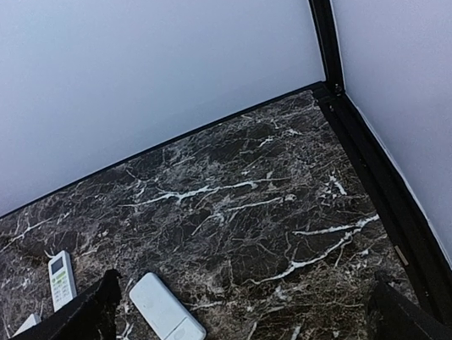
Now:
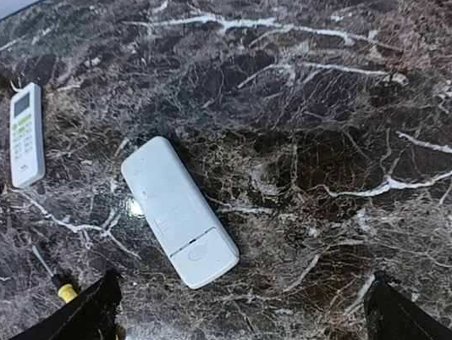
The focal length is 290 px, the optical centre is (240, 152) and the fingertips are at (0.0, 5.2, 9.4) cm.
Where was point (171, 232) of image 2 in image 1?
[162, 326]
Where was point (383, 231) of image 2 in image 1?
[296, 296]
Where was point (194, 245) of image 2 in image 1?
[177, 330]
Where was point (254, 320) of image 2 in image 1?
out of view
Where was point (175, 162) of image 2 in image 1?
[160, 284]
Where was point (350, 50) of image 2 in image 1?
[255, 191]
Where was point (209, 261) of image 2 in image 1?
[187, 338]
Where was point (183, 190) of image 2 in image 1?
[166, 299]
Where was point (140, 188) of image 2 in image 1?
[142, 304]
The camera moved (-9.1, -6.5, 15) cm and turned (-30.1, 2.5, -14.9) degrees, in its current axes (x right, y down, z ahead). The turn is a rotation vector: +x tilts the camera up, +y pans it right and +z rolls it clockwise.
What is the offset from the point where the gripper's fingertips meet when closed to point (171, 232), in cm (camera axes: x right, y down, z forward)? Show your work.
Match in image 1: (162, 326)
Lens distortion: too large to triangulate
Depth by eye ≈ 23.4 cm
Right of the camera ≈ -5.9 cm
Down from the camera ≈ 6.8 cm
From the fingertips = (right, down, depth) - fingertips = (-5.9, 6.8, 23.4) - (0.0, 5.2, 9.4) = (-5.9, 1.6, 14.0) cm
If I closed now, would that point be between the fingertips? no
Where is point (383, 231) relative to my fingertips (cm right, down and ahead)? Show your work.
Match in image 1: (296, 296)
Lens distortion: too large to triangulate
Depth by eye ≈ 21.8 cm
Right of the camera ≈ 11.9 cm
Down from the camera ≈ 6.7 cm
From the fingertips = (right, down, depth) - fingertips = (11.9, 6.7, 21.8) - (0.0, 5.2, 9.4) = (11.9, 1.5, 12.4) cm
If I closed now, would that point be between the fingertips? no
